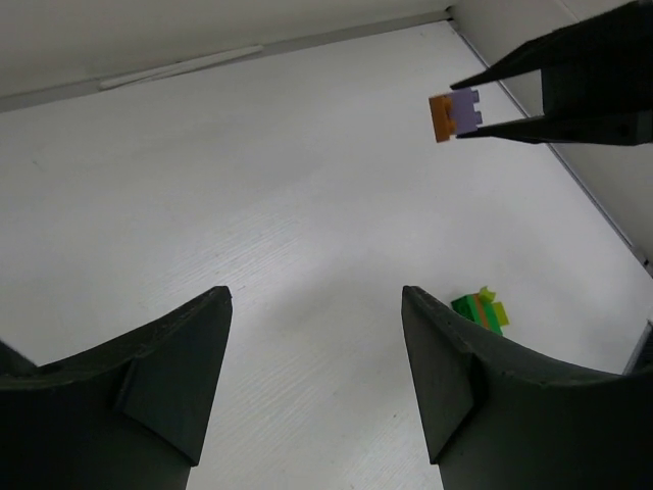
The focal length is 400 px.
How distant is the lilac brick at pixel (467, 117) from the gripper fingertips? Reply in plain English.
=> Roughly 0.224 meters.
